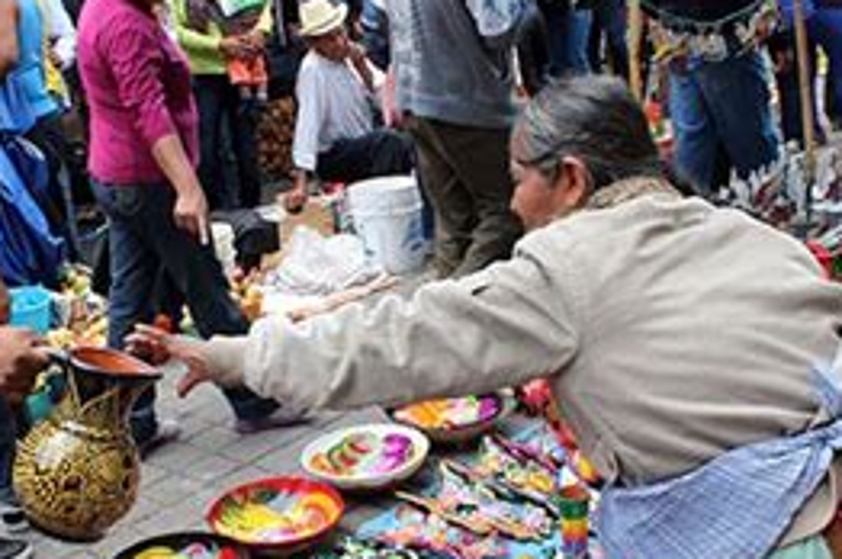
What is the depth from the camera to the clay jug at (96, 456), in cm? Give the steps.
Edge pixels: (101, 347), (64, 541)
Actual size across the view ≈ 36.8 cm
Apparent size = √((101 - 64)² + (541 - 347)²) = 197 px
Focal length ≈ 1270 px
Distance from the camera = focal length × actual size / apparent size = 1270 × 36.8 / 197 = 237.2 cm
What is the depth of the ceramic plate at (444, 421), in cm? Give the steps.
Edge pixels: (392, 415), (509, 402)
Actual size across the view ≈ 38.2 cm
Apparent size = √((509 - 392)² + (415 - 402)²) = 118 px
Distance from the camera = focal length × actual size / apparent size = 1270 × 38.2 / 118 = 411.1 cm
